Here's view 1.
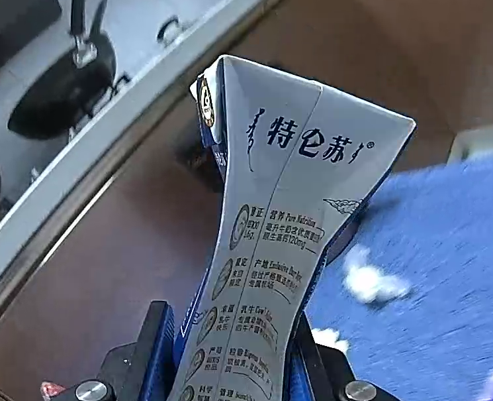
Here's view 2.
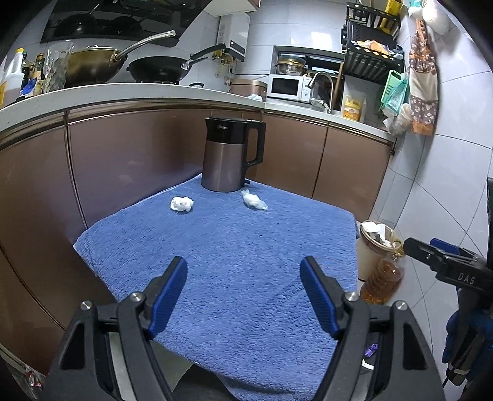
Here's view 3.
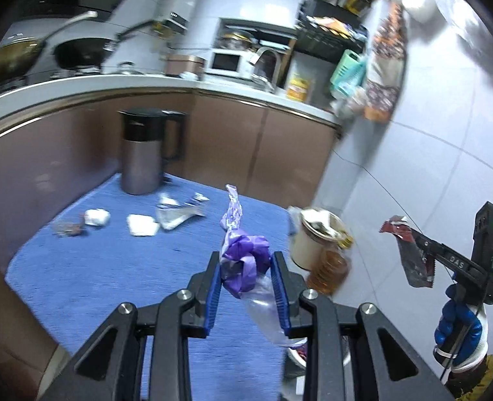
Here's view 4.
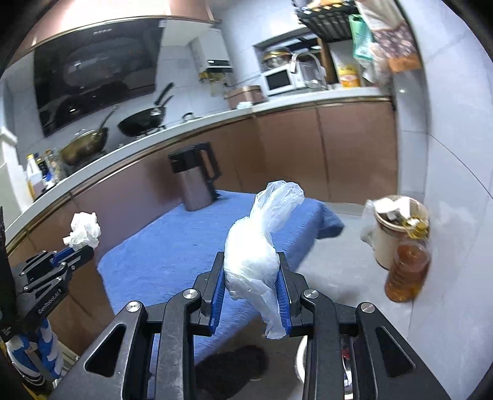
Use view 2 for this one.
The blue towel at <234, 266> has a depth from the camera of 34.3 cm.
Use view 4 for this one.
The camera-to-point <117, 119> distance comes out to 96.3 cm.
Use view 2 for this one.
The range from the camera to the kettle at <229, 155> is 57.7 cm.
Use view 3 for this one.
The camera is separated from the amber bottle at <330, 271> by 81.1 cm.
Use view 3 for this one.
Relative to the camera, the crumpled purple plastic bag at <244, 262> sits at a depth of 10.6 cm.
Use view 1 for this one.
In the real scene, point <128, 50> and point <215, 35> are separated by 63.6 cm, point to point.
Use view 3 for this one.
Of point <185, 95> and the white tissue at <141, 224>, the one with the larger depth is point <185, 95>.
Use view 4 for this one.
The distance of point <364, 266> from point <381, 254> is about 11.1 cm.
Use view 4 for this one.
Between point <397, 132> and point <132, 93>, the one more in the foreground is point <397, 132>.
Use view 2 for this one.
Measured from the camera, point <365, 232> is 82.9 cm away.
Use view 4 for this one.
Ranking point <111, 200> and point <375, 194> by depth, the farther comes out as point <375, 194>.
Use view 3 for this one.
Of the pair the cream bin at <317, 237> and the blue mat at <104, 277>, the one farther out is the cream bin.
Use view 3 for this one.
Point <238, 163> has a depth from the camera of 125.3 cm.
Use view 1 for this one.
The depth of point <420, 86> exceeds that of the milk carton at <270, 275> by 96.6 cm.
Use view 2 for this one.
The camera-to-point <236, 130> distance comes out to 55.1 cm.
